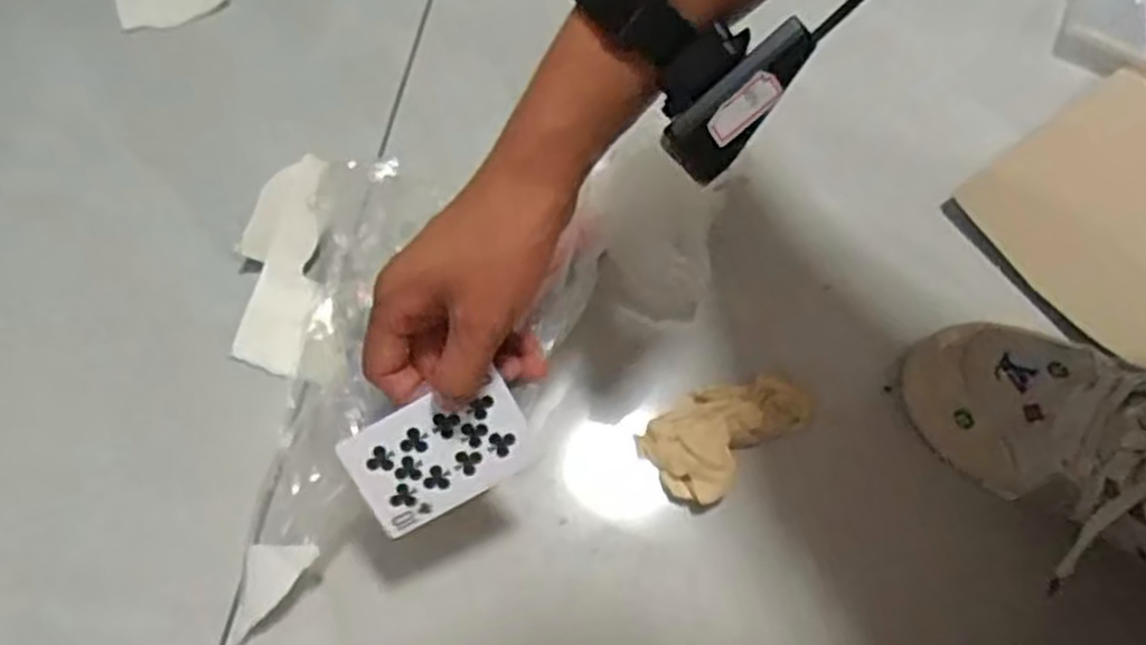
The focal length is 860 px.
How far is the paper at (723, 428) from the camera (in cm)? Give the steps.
Opposite edges: (667, 494), (790, 381)
Physical size ≈ 10.2 cm
Size in the image = sqrt((790 - 667)^2 + (494 - 381)^2) = 167 px
Distance from the camera = focal length * physical size / size in the image = 860 * 10.2 / 167 = 52.5 cm
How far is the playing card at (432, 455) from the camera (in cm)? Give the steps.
Opposite edges: (360, 494), (519, 407)
Physical size ≈ 8.8 cm
Size in the image = sqrt((519 - 360)^2 + (494 - 407)^2) = 181 px
Distance from the camera = focal length * physical size / size in the image = 860 * 8.8 / 181 = 41.8 cm
